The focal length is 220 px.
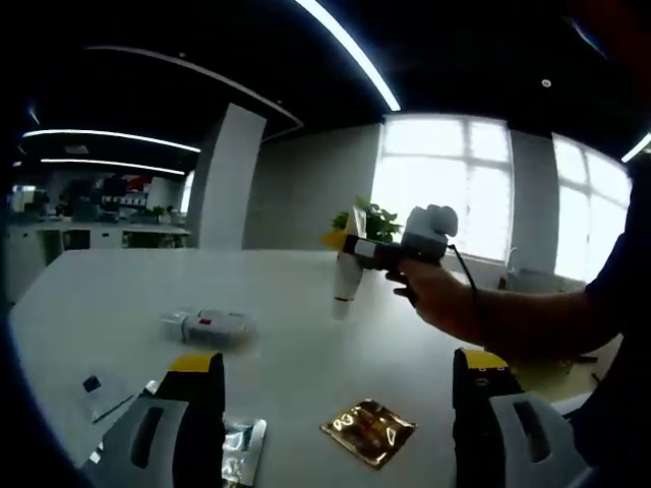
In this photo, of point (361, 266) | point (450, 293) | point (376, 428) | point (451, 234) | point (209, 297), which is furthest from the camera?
point (209, 297)

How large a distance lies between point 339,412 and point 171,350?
0.20 meters

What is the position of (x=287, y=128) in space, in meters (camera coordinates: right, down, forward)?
(-0.809, -2.143, 3.107)

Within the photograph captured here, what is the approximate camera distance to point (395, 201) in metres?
2.39

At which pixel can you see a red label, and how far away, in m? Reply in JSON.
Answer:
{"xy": [210, 325], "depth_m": 0.220}

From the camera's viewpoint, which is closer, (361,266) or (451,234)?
(451,234)

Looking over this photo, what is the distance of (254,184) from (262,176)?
230 millimetres

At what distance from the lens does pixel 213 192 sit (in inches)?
90.89

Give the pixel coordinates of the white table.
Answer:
[122,285]

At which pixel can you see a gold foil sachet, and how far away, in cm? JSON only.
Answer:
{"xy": [368, 432], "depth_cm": 13.3}

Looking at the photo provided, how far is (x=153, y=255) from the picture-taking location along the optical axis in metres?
0.59

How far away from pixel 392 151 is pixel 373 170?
0.35 m

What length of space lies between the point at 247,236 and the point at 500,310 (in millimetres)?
3733

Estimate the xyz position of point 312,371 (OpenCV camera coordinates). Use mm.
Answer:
(-26, 132, 220)

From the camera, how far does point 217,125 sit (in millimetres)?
2207

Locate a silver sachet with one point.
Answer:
(241, 447)

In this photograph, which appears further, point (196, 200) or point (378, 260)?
point (196, 200)

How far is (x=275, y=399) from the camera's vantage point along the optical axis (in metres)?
0.16

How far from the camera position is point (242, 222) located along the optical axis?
277.4cm

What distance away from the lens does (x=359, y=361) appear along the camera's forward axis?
0.26 meters

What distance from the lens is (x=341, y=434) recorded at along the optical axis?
13.0 cm
